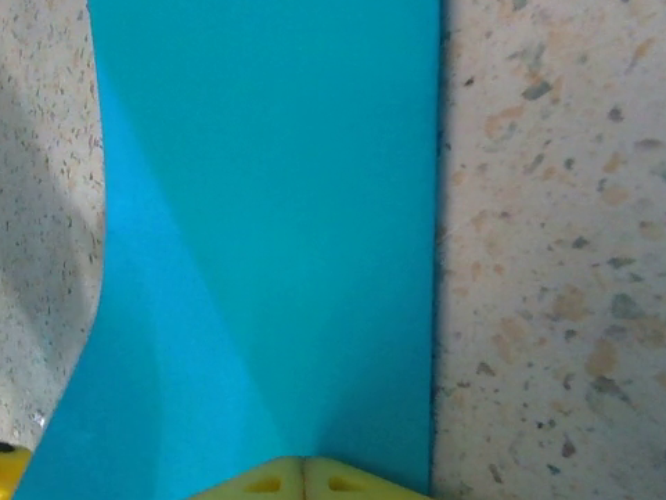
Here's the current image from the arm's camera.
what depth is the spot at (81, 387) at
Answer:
Approximately 0.149 metres.
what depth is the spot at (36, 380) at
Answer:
Approximately 0.186 metres.
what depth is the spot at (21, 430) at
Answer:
Approximately 0.199 metres.
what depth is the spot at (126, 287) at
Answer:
Approximately 0.134 metres.
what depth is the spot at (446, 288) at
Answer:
Approximately 0.077 metres.
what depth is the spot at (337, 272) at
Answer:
Approximately 0.089 metres.
